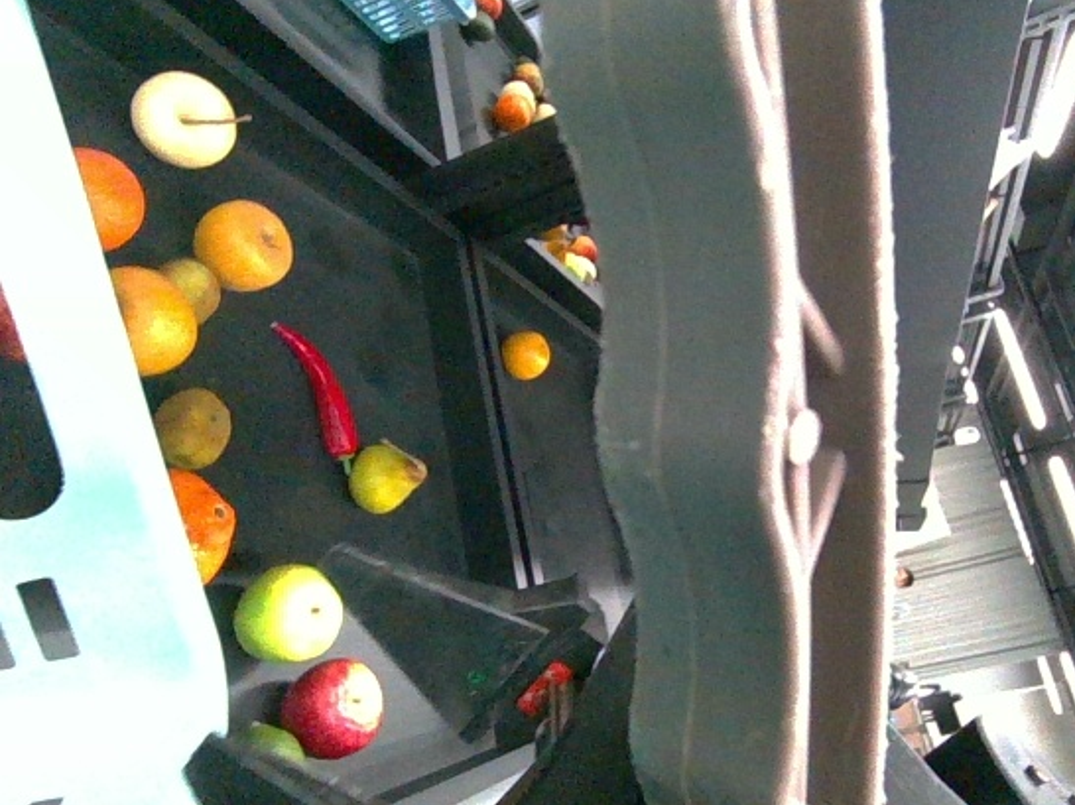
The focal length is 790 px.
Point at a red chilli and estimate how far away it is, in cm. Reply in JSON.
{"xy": [339, 428], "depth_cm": 73.4}
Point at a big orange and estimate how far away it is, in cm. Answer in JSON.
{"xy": [160, 319], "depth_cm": 56.6}
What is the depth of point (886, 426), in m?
0.064
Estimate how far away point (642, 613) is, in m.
0.064
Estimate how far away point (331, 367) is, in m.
0.761
